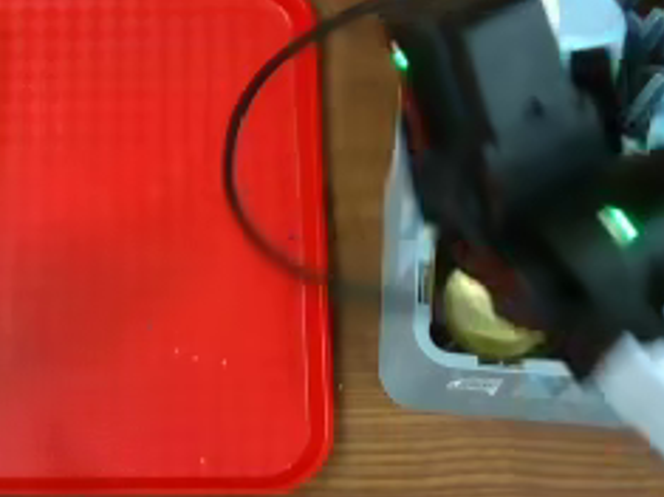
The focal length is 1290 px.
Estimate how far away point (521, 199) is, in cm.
50.1
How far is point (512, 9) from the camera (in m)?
0.483
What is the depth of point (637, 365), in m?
0.450
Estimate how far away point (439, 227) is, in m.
0.647
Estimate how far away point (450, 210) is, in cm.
64.2
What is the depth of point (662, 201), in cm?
46.2
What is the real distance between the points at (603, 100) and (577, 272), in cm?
18.3
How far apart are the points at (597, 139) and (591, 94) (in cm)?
11.0
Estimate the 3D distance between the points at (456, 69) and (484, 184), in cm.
5.1
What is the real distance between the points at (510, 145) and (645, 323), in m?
0.089
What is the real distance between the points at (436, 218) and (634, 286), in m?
0.200
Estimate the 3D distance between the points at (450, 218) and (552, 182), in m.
0.141
